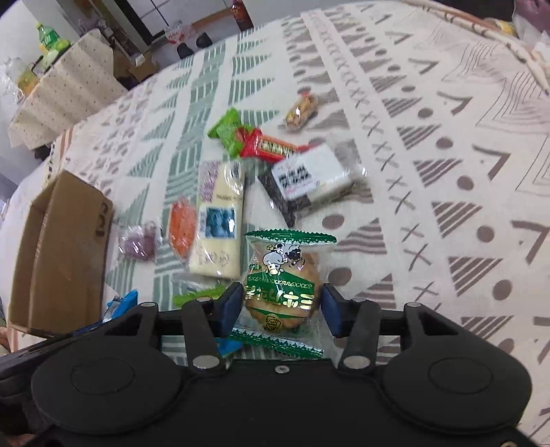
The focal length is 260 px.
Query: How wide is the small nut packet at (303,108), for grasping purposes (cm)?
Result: 2.3
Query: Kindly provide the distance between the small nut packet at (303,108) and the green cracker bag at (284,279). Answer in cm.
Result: 20.1
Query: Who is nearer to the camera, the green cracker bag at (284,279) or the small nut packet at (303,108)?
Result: green cracker bag
